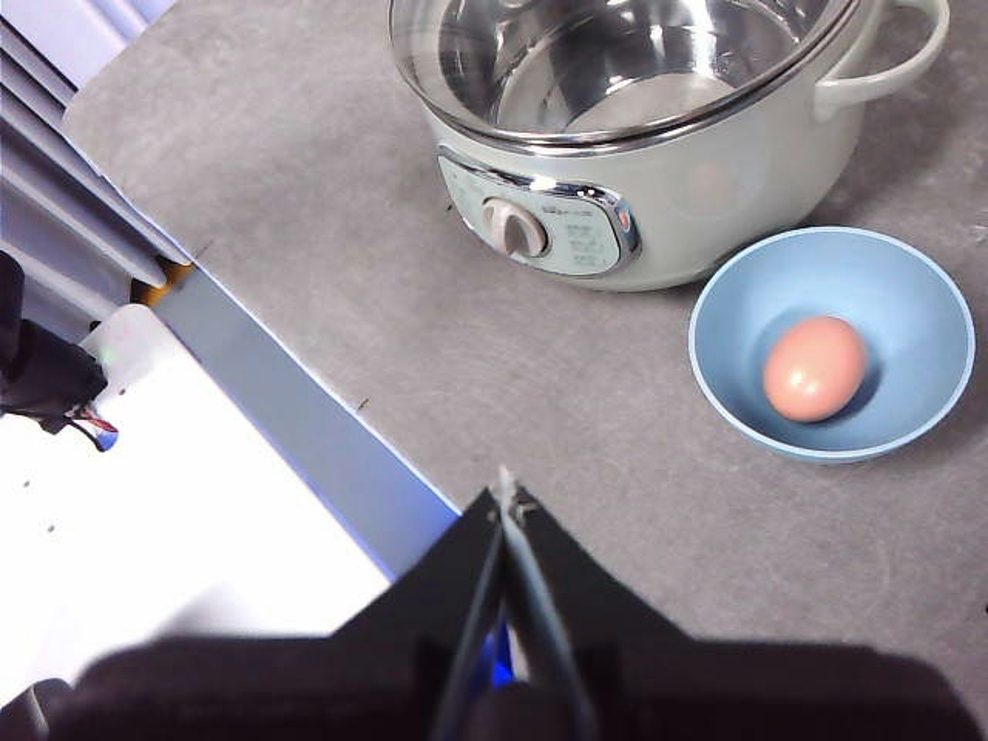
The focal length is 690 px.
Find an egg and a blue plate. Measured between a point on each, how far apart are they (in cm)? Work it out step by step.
Egg: pixel (814, 369), depth ~ 33.6 cm
Blue plate: pixel (866, 278), depth ~ 35.4 cm
Gap in the image plane ~ 5.8 cm
Depth gap = 35.4 - 33.6 = 1.8 cm
Distance = sqrt(gap in the image plane**2 + depth gap**2) = sqrt(5.8**2 + 1.8**2) = 6.1 cm
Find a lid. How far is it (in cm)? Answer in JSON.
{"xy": [522, 70], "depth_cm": 45.5}
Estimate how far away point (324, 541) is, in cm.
42.6
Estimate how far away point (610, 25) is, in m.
0.45
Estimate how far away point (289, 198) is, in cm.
56.1
